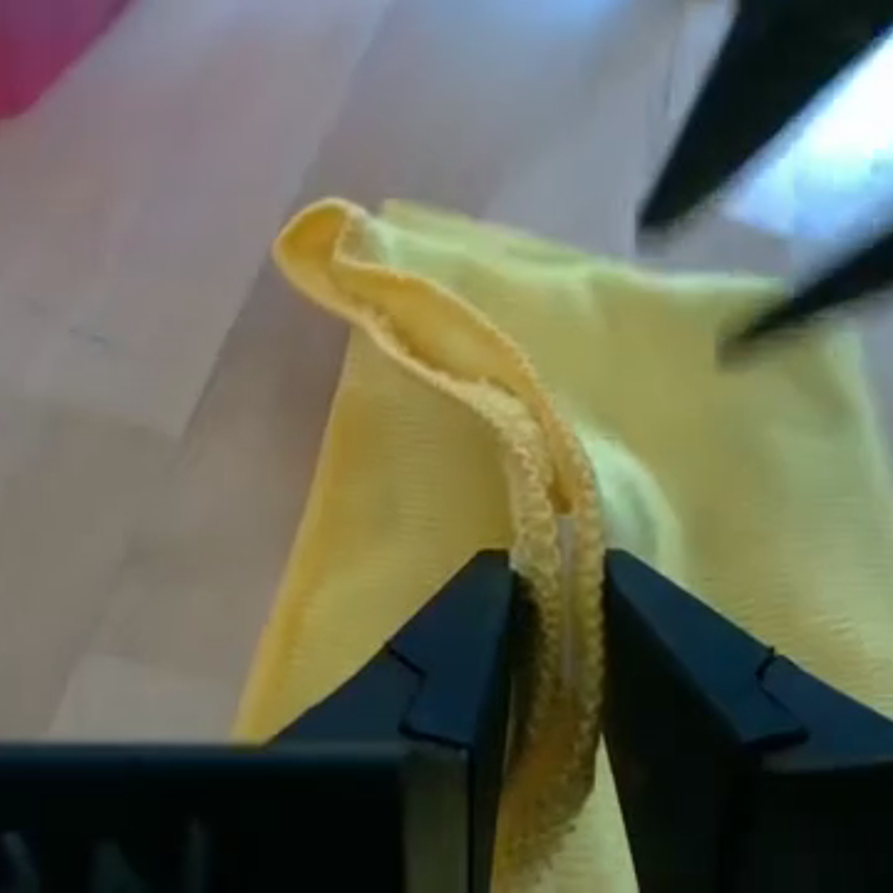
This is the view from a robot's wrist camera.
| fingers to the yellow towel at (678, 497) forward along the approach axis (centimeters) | 7 |
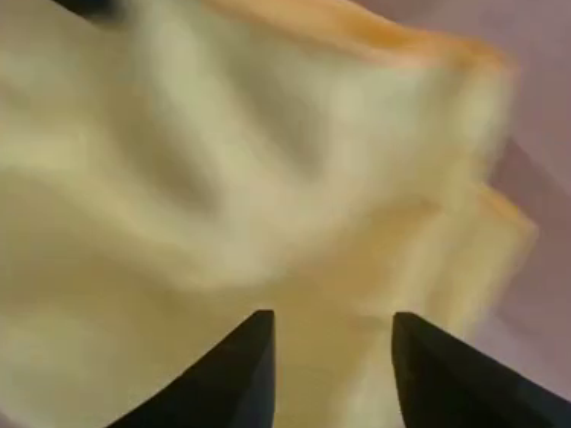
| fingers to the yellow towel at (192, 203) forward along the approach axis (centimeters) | 5 |
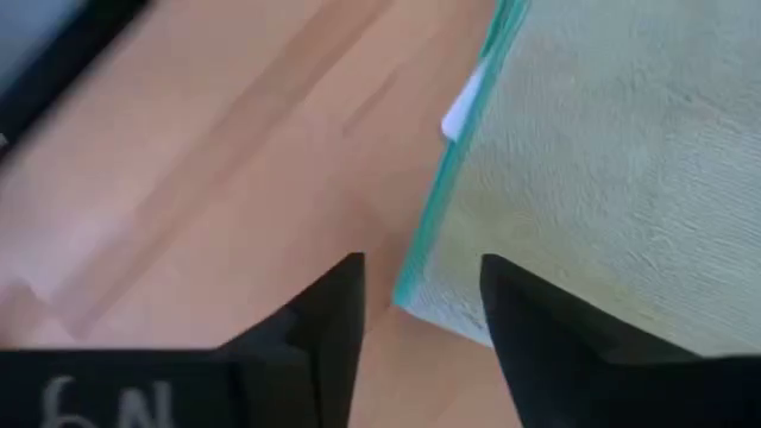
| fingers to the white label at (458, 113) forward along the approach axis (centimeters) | 8 |
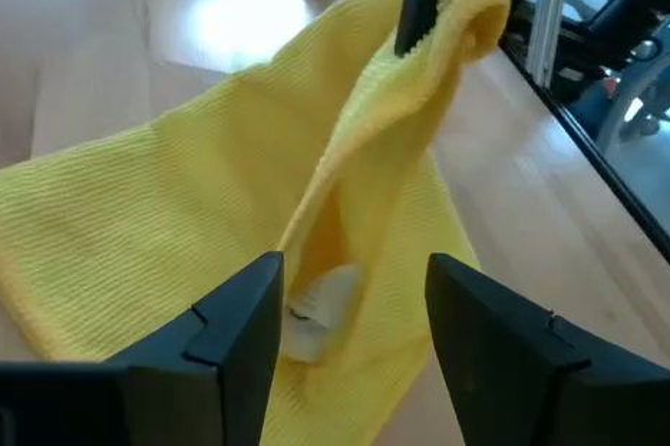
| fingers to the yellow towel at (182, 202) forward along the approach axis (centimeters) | 8 |
